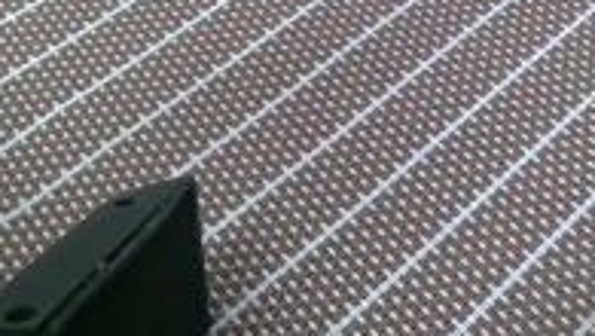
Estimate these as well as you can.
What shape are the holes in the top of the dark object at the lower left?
Round
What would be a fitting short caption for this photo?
Dark gripper part over a striped woven surface
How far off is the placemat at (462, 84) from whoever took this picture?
11.5 centimeters.
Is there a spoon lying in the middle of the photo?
No, there is no spoon in the photo.
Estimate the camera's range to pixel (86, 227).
8.0 centimeters.
